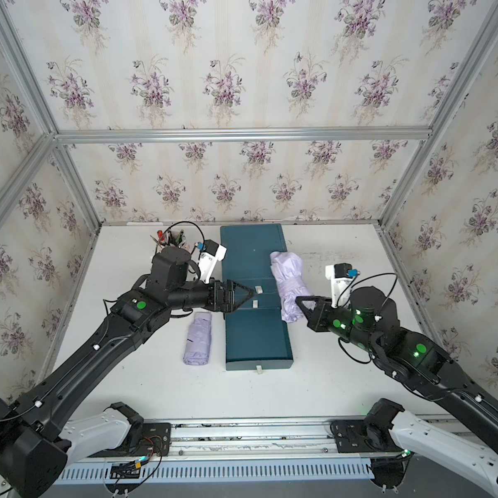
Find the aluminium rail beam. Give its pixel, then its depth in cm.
(282, 439), 76.1 cm
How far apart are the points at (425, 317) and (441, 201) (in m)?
0.387
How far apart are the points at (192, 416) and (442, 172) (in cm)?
104.9
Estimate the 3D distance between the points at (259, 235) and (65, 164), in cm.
69.5
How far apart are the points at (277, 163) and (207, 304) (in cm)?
65.5
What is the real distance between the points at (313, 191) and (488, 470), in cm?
90.9
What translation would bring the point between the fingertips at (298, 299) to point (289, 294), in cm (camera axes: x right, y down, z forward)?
-1.9, -1.2, 0.1
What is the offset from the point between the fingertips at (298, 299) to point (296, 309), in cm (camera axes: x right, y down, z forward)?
-0.8, 1.9, -2.1
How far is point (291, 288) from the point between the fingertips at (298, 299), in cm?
3.0
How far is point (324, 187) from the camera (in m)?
1.164
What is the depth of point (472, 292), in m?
0.870
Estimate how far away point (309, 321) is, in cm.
62.2
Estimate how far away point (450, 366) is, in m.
0.478
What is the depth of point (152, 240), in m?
0.976
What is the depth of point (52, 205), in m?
0.989
